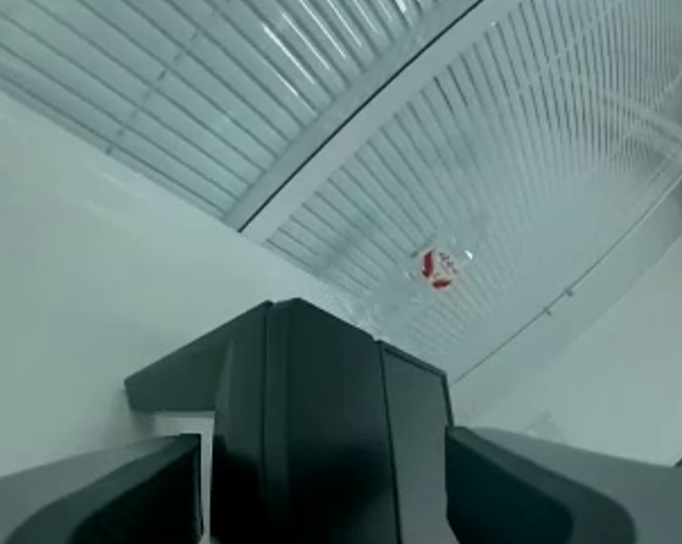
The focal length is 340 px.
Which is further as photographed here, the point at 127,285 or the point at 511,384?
the point at 511,384

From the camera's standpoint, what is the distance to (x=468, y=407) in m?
1.623

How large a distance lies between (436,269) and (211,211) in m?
0.288

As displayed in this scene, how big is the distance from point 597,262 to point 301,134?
1234 millimetres

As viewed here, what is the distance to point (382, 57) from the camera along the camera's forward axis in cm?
34.5

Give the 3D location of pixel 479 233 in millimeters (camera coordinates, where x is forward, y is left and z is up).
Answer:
(425, -180, 50)

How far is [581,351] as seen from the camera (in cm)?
179.9

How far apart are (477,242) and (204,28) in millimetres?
389

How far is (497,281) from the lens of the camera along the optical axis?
2.716ft

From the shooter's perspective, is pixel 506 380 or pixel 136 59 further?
pixel 506 380

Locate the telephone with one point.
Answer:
[330, 486]

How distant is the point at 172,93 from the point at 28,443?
307 mm

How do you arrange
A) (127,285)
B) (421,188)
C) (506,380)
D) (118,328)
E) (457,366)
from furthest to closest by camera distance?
(506,380) → (457,366) → (421,188) → (127,285) → (118,328)

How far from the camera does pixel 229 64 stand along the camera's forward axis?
28.6 cm

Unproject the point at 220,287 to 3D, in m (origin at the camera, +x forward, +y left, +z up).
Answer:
(0.270, 0.099, -0.013)

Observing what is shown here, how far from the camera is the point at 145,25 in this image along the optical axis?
0.229 metres

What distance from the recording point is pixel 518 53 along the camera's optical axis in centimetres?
40.3

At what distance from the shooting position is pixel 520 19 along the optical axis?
367mm
